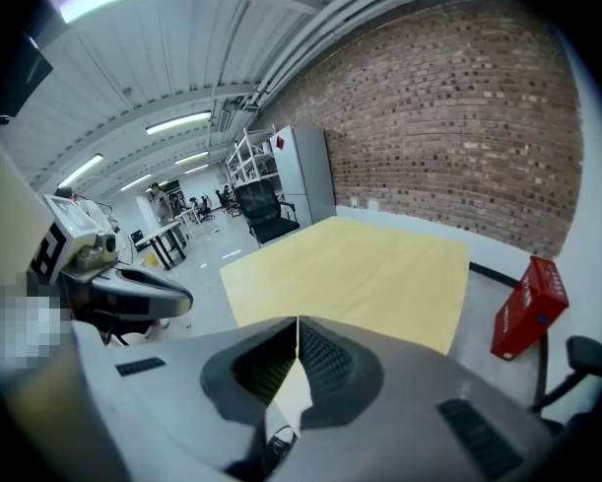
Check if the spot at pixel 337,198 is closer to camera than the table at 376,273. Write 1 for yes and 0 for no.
0
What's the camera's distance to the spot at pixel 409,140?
102.3 cm.
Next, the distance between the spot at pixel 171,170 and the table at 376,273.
617.9 cm.
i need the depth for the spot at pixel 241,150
302.9 cm.
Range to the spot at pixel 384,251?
38.9 cm.
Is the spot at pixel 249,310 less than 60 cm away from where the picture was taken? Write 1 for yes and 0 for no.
1
